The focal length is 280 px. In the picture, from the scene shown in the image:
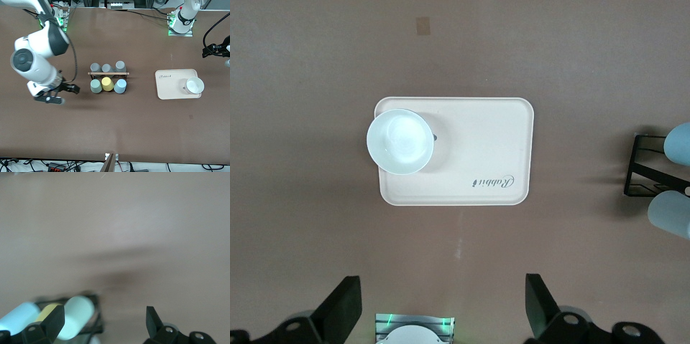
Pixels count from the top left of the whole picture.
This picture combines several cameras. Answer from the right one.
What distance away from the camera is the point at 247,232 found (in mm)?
599

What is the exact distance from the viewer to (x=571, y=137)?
56.2cm

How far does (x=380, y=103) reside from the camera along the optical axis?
0.530m

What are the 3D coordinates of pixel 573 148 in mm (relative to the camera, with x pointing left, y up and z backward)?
(-227, 56, -568)

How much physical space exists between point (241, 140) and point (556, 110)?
0.625m

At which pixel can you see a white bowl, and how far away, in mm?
(399,140), 537 mm

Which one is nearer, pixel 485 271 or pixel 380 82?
pixel 380 82

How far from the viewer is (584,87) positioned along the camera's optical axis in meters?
0.535

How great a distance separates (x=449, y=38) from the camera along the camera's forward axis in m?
0.504

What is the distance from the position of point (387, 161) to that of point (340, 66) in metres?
0.194

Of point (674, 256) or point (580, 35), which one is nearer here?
point (580, 35)

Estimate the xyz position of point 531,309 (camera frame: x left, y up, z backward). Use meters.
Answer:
(-0.034, -0.066, -0.135)

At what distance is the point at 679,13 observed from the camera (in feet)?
1.650

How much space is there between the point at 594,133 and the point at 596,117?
0.032 m

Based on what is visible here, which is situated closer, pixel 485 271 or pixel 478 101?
pixel 478 101

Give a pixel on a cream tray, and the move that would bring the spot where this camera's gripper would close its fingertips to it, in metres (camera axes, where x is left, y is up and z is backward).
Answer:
(502, 143), offset (-0.092, 0.126, -0.396)

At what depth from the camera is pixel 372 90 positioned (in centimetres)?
52.6

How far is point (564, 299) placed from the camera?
671 millimetres

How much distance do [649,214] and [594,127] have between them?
0.196 m
